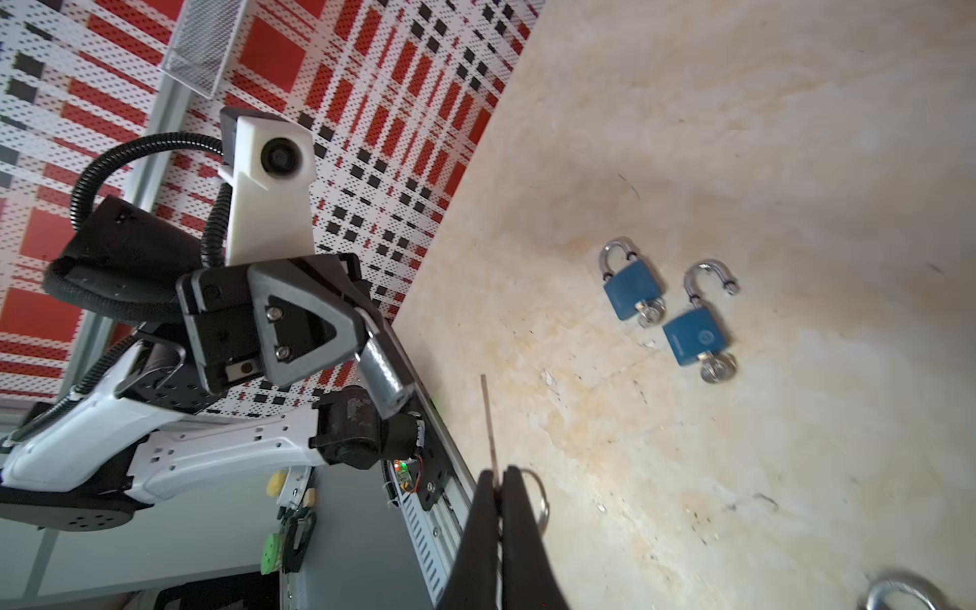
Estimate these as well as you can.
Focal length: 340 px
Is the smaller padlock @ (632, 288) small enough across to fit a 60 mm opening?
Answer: yes
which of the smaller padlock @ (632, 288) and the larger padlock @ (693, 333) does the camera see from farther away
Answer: the smaller padlock
